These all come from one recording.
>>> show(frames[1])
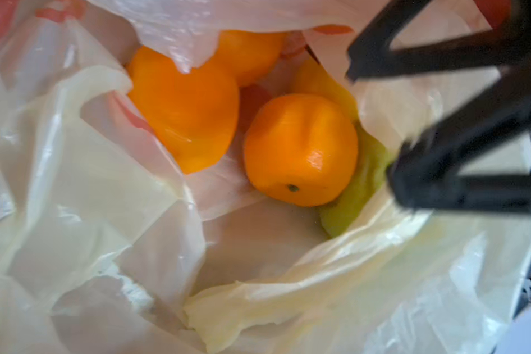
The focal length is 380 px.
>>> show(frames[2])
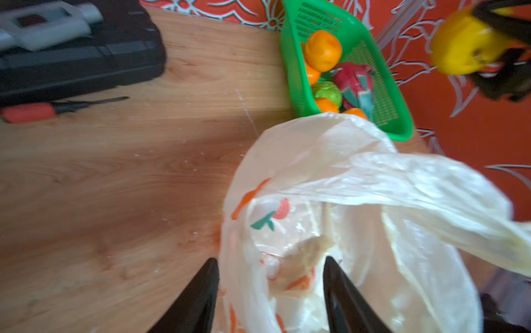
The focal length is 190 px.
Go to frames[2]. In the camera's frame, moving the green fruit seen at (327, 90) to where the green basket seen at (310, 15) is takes 9 millimeters left, 223 millimeters up and 112 millimeters forward.
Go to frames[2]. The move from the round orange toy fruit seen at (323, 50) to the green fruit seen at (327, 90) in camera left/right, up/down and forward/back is 9 millimeters right, 73 millimeters down and 6 millimeters forward.
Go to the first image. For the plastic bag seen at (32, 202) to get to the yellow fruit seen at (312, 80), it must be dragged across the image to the right.
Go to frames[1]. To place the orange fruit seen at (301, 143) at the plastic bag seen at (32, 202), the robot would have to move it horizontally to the left in the image.
